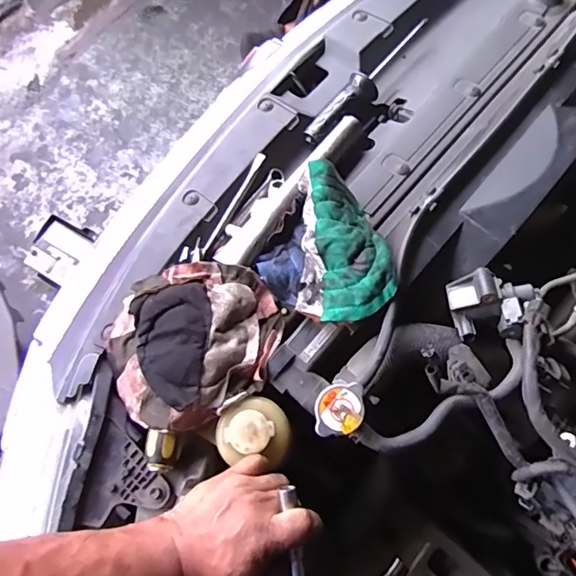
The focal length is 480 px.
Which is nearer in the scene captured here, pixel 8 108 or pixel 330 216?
pixel 330 216

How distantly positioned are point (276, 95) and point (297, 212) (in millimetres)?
210

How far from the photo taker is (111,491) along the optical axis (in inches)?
18.44

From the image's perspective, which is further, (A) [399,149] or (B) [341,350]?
(A) [399,149]

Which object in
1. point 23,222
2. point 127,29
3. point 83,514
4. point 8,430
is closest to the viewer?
point 83,514

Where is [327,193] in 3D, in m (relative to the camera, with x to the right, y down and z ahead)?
(0.042, -0.101, 0.515)

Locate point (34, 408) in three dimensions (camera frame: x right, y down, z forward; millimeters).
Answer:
(-284, 135, 543)

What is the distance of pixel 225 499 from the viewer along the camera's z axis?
41.5 centimetres

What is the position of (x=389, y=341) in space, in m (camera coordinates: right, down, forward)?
(0.100, 0.053, 0.477)

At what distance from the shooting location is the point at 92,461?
0.477 meters

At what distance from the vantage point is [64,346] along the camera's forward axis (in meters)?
0.550

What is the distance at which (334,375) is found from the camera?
506 mm

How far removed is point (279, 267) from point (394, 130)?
0.251 m

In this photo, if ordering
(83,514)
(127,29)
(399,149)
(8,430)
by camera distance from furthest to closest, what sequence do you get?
1. (127,29)
2. (399,149)
3. (8,430)
4. (83,514)

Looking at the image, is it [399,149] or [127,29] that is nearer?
[399,149]

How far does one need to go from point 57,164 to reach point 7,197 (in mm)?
226

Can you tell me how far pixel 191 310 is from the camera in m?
0.493

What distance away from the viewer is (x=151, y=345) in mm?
493

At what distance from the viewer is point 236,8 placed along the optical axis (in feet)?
7.342

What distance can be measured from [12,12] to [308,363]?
250.8 cm

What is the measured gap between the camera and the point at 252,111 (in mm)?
634

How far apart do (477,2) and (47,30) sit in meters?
2.273

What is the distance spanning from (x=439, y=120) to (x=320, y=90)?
0.168 meters
